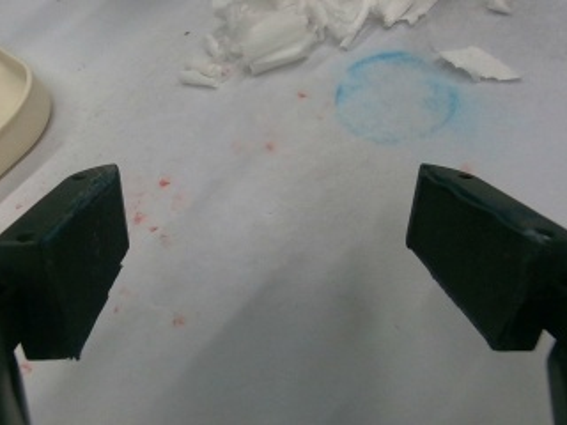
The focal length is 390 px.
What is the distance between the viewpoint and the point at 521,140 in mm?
138

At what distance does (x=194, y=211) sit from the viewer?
0.476 feet

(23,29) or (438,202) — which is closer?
(438,202)

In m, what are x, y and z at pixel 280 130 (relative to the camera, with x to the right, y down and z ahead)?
(-0.002, -0.034, 0.158)

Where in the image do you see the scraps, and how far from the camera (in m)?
(298, 27), 0.176 m

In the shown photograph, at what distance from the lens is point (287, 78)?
17.2 cm

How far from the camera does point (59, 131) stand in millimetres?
181

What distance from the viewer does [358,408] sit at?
0.347ft

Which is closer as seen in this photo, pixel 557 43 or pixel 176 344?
pixel 176 344

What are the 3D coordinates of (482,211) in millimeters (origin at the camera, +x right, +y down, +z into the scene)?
(39, 0, 79)

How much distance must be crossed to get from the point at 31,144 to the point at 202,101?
0.286 ft

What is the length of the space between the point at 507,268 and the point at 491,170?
7.0cm

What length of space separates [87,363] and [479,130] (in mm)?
158

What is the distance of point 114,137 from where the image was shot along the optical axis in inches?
6.80

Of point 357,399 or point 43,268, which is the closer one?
point 43,268

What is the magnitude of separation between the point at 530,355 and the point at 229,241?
9.3cm

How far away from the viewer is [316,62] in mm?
174

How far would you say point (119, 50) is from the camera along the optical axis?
206 mm
